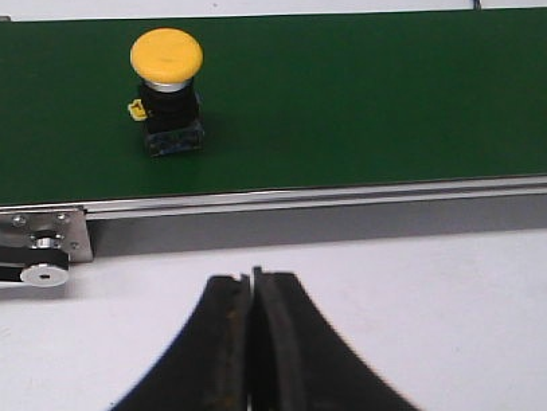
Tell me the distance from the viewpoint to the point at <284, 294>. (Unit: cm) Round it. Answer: 11 cm
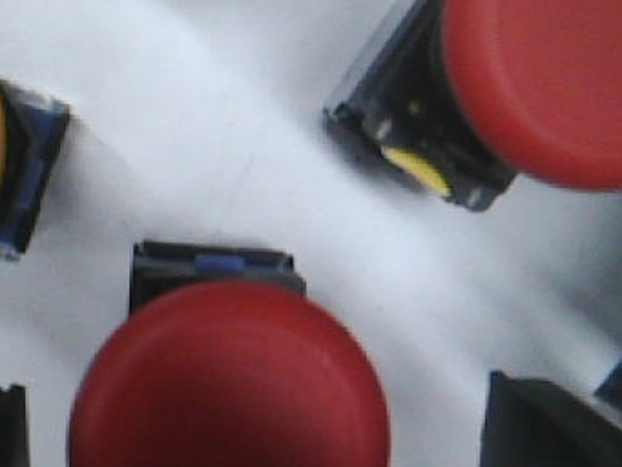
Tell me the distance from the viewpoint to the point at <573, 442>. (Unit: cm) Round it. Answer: 10 cm
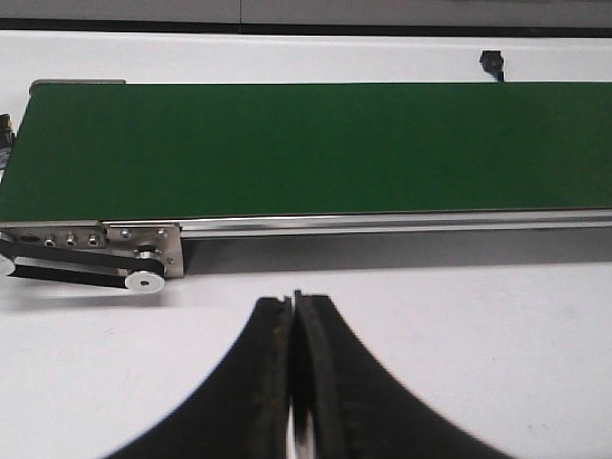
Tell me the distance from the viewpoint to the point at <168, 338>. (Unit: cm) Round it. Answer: 40 cm
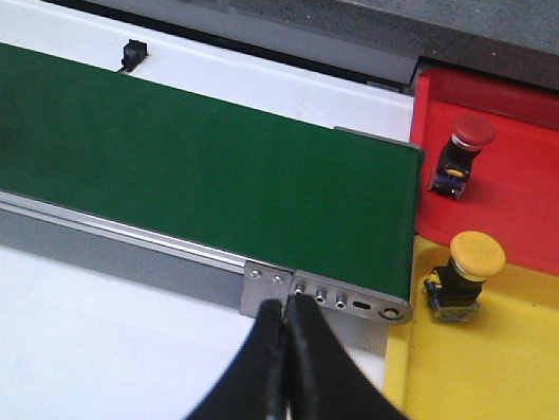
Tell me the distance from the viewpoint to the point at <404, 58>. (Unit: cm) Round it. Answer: 58 cm
